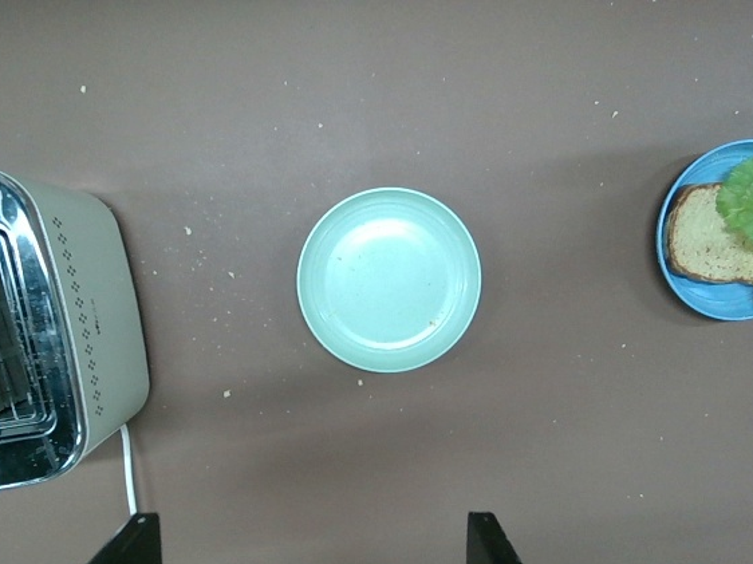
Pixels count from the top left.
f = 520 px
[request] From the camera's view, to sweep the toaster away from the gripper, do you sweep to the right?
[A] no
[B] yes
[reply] A
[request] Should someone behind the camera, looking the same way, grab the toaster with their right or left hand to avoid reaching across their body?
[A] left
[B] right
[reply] A
